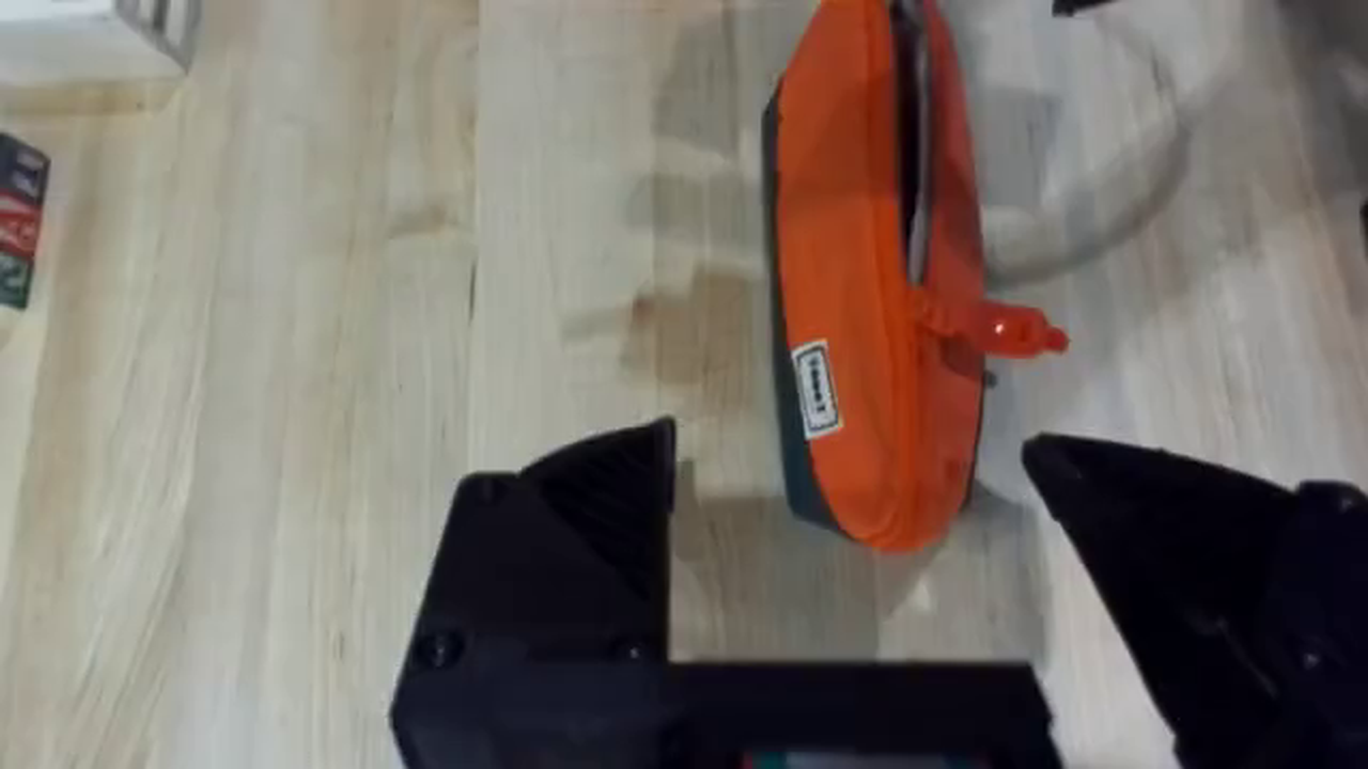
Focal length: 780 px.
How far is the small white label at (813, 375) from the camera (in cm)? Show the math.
Real size ~ 3.7 cm
Edge pixels: (808, 341), (823, 434)
Apparent size = sqrt((823 - 808)**2 + (434 - 341)**2) = 94 px
Depth = focal length * real size / apparent size = 780 * 3.7 / 94 = 30.7 cm
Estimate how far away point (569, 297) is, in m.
0.378
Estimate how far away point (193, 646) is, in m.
0.359
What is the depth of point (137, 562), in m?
0.371
